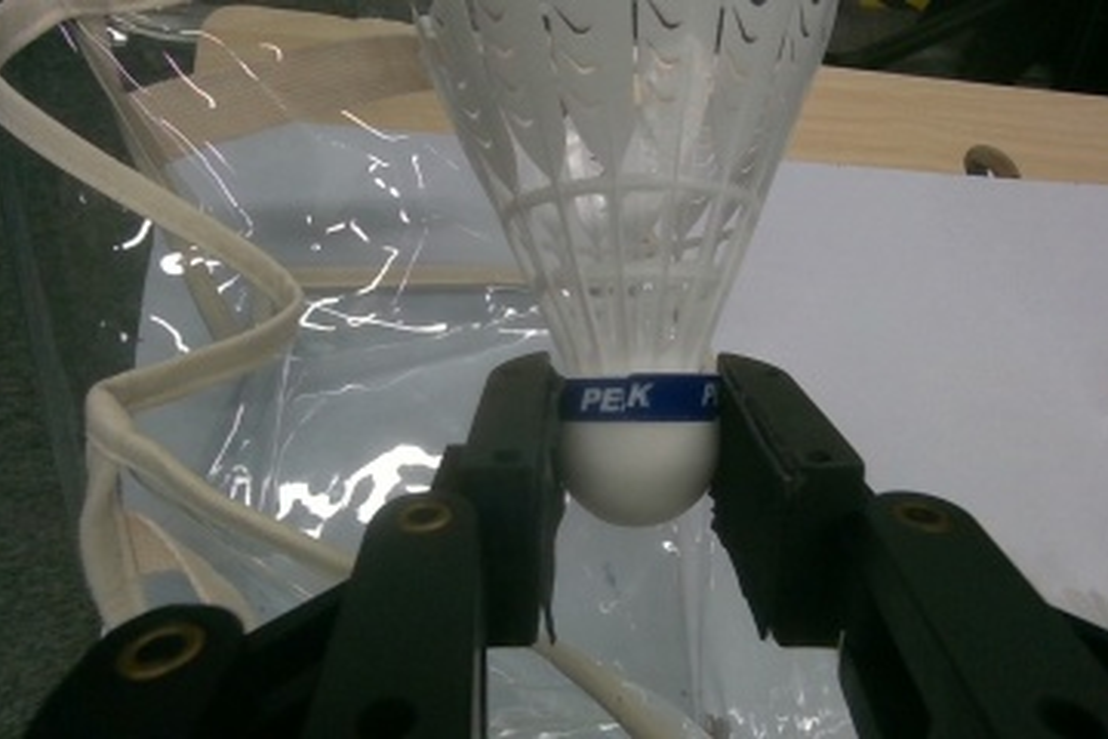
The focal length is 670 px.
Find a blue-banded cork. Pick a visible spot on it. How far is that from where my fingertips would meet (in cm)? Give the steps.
Where the fingertips would meet: pixel (627, 414), depth ≈ 11.4 cm
Blue-banded cork: pixel (635, 463), depth ≈ 9.4 cm
Ahead = object depth - fingertip depth = 9.4 - 11.4 = -2.0 cm
Right of the fingertips ≈ 0.0 cm
Down from the fingertips ≈ 0.6 cm
Total distance = √(ahead² + right² + down²) = √((-2.0)² + 0.0² + 0.6²) = 2.1 cm
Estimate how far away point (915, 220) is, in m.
0.441
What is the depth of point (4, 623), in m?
0.867
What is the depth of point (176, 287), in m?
0.323
